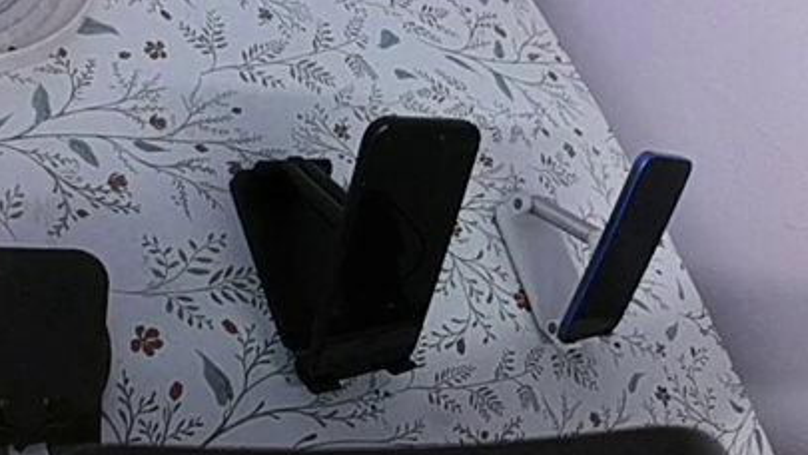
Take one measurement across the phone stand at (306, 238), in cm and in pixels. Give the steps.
Physical size ≈ 13.5 cm
Edge pixels: (269, 160), (369, 371)
Size in the image = √((369 - 269)² + (371 - 160)²) = 233 px
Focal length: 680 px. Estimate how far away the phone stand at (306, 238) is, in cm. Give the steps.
Distance = focal length × physical size / size in the image = 680 × 13.5 / 233 = 39.4 cm
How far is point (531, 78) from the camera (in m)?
0.68
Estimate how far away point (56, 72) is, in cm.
37.4
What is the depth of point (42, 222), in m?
0.32
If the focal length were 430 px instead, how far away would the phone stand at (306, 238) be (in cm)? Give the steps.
Distance = focal length × physical size / size in the image = 430 × 13.5 / 233 = 24.9 cm
